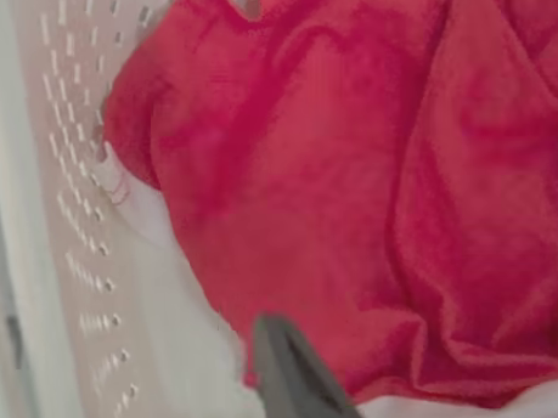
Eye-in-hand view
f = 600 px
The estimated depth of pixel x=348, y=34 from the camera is 8 in.
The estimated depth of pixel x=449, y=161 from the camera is 8 in.
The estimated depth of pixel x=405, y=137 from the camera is 8 in.
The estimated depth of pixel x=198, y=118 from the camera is 8 in.
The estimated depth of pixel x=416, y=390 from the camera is 8 in.
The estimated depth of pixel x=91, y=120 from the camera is 7 in.
